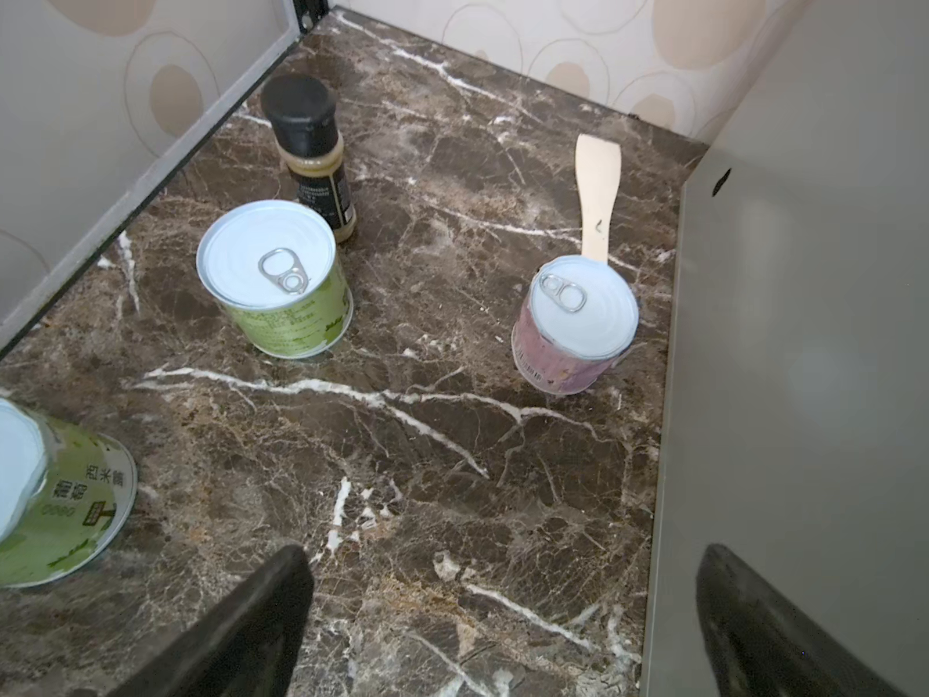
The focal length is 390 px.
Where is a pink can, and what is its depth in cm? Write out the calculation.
Location: (577, 323)
Endpoints: (549, 392), (601, 263)
Size in the image = sqrt((601 - 549)**2 + (392 - 263)**2) = 139 px
Actual size ~ 9.3 cm
Distance from the camera = focal length * actual size / size in the image = 390 * 9.3 / 139 = 26.1 cm
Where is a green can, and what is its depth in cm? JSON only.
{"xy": [267, 257], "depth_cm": 23.3}
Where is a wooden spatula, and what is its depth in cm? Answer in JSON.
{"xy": [596, 153], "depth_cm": 41.4}
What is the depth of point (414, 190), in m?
0.354
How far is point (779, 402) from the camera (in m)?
0.195
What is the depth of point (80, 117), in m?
0.299
